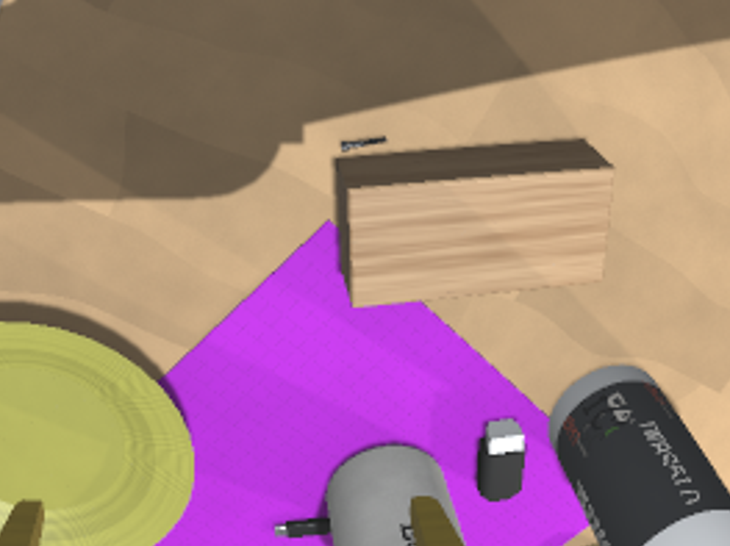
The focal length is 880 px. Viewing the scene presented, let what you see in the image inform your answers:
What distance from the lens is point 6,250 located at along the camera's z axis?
0.38 metres

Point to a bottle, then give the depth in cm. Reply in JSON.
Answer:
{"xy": [670, 530], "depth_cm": 36.2}

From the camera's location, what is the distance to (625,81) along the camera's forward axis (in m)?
0.39

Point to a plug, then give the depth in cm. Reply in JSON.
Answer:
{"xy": [501, 461], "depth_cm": 46.0}

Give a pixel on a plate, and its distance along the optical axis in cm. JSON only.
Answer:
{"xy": [31, 439], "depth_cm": 42.3}

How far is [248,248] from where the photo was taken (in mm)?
397

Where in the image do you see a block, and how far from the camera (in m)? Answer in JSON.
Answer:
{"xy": [473, 220], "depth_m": 0.366}

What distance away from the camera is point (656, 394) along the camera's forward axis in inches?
17.57

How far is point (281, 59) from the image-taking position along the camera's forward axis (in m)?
0.36

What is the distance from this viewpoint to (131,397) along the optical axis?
41.0 cm
